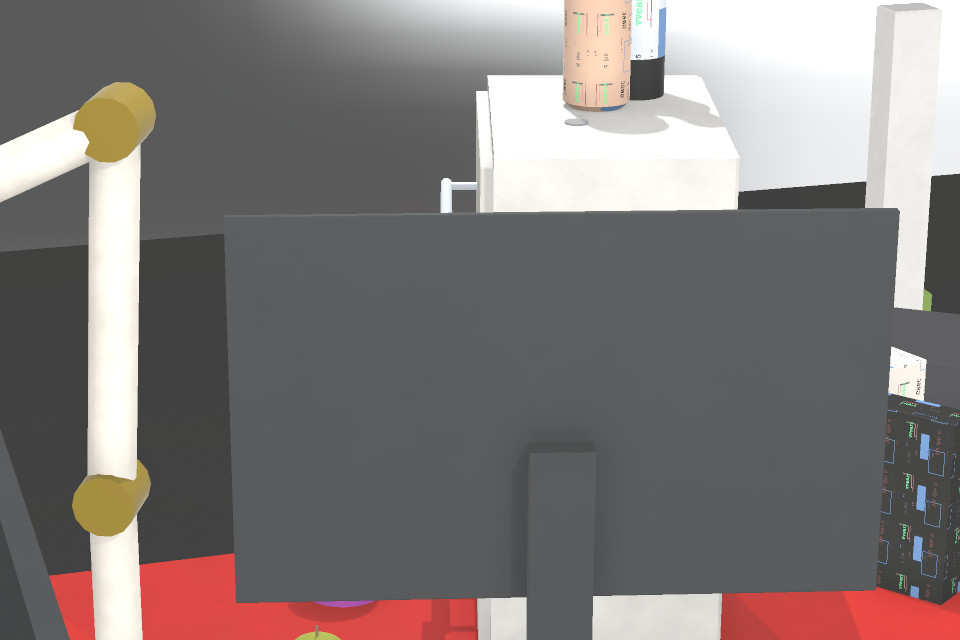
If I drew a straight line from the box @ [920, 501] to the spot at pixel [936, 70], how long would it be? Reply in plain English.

approx 2.44 metres

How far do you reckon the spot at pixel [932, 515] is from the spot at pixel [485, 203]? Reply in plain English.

Best guess: 0.58 metres.

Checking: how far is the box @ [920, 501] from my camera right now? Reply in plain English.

It's about 2.30 metres away.

